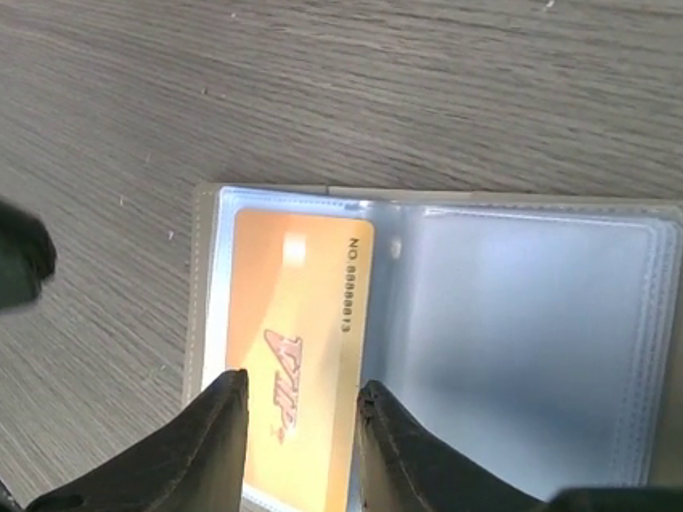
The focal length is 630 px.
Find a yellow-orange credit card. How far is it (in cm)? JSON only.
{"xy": [299, 283], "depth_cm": 17.6}
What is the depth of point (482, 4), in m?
0.151
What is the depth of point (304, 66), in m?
0.187
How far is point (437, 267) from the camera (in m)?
0.159
